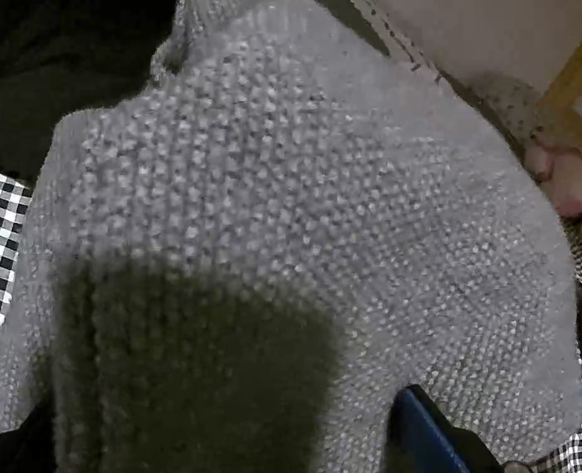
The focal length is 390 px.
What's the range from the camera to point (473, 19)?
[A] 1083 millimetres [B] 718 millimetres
A
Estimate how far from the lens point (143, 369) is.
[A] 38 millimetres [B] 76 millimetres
B
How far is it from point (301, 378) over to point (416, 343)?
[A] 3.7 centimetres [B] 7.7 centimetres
A
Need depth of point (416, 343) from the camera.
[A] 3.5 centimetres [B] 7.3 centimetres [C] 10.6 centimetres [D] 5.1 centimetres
C
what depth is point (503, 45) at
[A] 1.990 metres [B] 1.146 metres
B
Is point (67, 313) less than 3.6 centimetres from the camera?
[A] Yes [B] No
B
